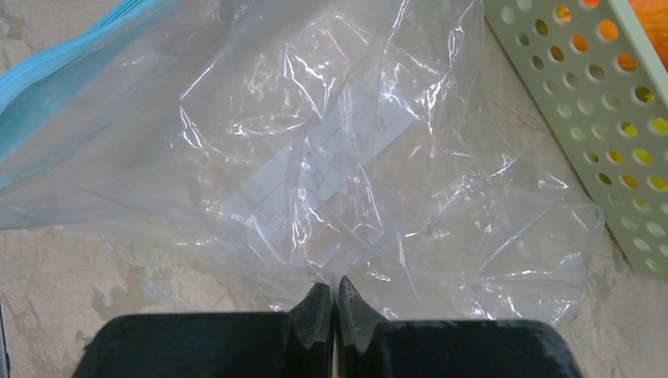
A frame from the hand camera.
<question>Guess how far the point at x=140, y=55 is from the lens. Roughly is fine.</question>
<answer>19 centimetres</answer>
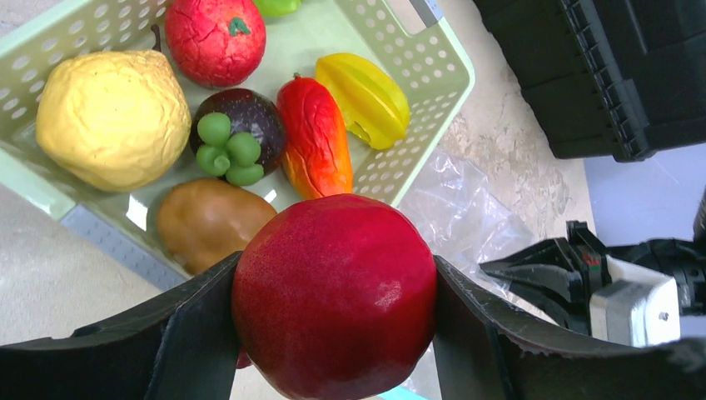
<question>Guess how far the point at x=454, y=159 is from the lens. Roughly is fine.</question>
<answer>43 centimetres</answer>
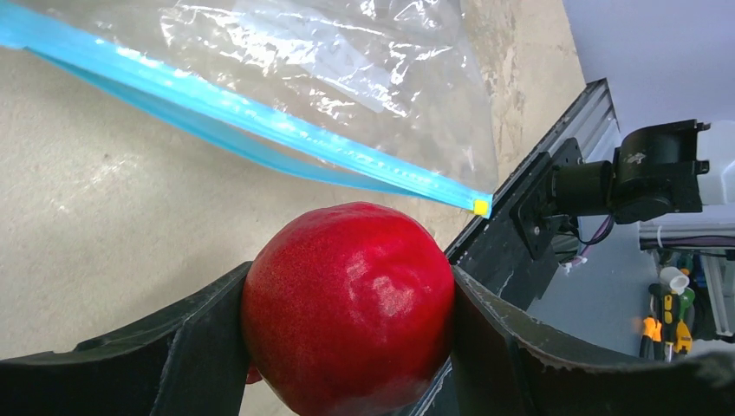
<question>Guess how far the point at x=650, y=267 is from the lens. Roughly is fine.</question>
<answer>72 centimetres</answer>
